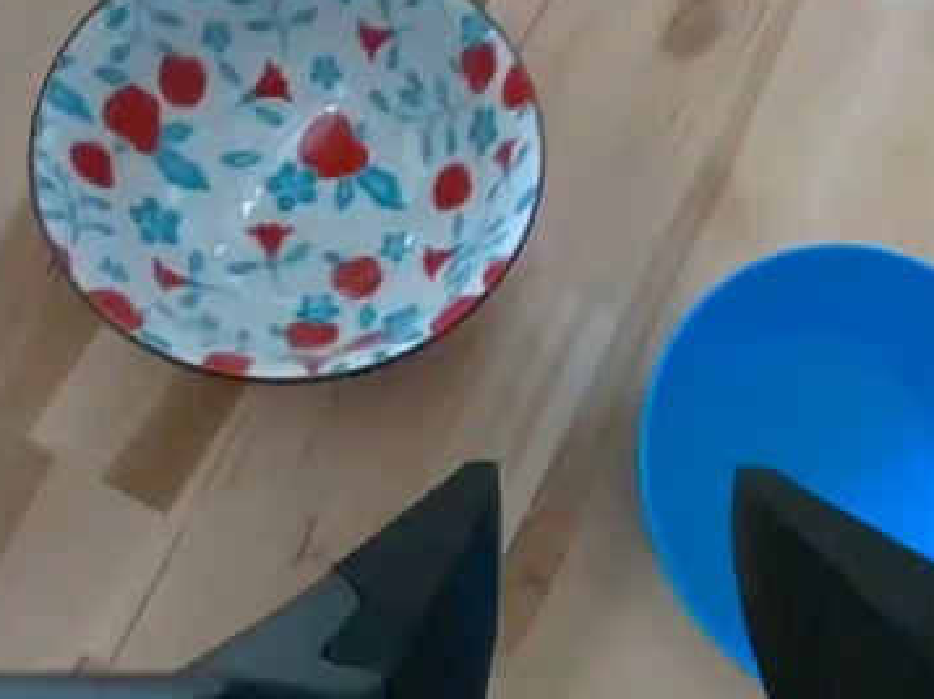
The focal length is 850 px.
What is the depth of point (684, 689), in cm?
24.4
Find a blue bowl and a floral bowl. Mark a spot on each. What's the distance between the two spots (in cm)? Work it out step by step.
Blue bowl: at (851, 379), depth ≈ 26.9 cm
Floral bowl: at (290, 121), depth ≈ 25.1 cm
Offset across the image ≈ 19.0 cm
Depth offset = 26.9 - 25.1 = 1.8 cm
Total distance = √(offset across the image² + depth offset²) = √(19.0² + 1.8²) = 19.1 cm
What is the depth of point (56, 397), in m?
0.236
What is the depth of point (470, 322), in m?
0.259
